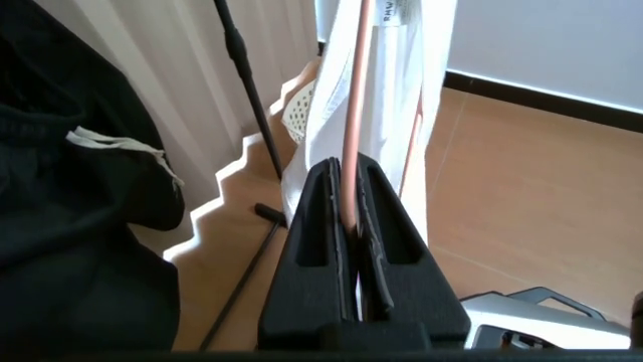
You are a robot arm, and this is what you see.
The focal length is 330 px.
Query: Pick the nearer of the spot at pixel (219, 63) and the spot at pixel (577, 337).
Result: The spot at pixel (577, 337)
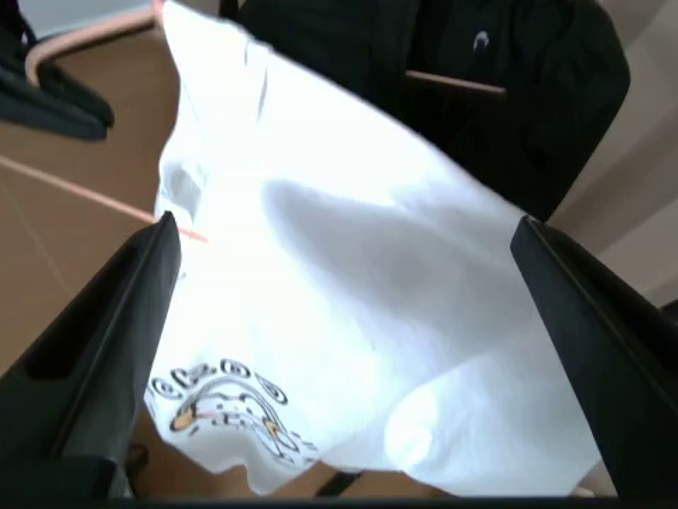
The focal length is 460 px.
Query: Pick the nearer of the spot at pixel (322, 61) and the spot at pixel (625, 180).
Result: The spot at pixel (322, 61)
